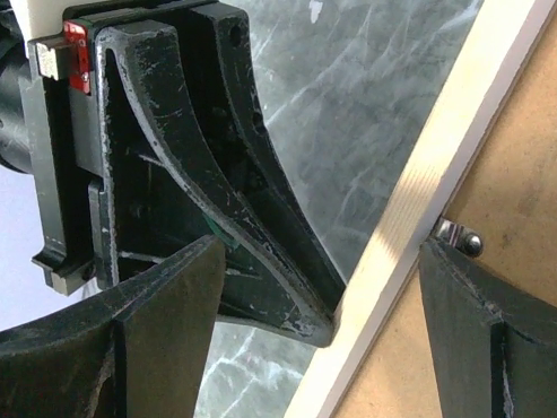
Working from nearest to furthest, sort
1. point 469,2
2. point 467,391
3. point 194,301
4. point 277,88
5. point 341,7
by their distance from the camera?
point 467,391 → point 194,301 → point 469,2 → point 341,7 → point 277,88

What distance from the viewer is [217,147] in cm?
18.2

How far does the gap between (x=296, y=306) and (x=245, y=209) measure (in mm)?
40

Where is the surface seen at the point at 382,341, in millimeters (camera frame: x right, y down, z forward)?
(37, 46, 170)

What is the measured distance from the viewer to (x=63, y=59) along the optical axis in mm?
140

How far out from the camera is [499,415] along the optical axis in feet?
0.246

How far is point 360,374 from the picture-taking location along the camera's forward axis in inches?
7.09

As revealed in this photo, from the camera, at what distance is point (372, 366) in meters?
0.175

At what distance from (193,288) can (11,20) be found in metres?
0.133

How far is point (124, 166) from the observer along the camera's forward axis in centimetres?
16.2

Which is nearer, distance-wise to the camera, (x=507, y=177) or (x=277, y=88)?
(x=507, y=177)

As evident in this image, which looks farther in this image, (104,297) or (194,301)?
(194,301)

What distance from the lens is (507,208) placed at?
126mm

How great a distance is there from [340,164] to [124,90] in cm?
9.6

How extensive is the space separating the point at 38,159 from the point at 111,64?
1.72 inches

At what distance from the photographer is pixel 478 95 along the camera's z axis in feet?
0.406

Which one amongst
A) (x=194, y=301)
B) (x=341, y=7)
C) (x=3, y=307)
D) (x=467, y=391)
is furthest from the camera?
(x=3, y=307)

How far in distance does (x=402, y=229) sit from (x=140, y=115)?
85 mm

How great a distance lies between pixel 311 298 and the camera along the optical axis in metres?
0.175

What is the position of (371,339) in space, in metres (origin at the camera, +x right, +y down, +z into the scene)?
(0.033, 0.046, 0.172)

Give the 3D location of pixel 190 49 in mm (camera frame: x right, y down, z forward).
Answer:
(-30, -55, 170)

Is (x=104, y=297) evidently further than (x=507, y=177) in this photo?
No

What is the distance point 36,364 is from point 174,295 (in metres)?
0.047
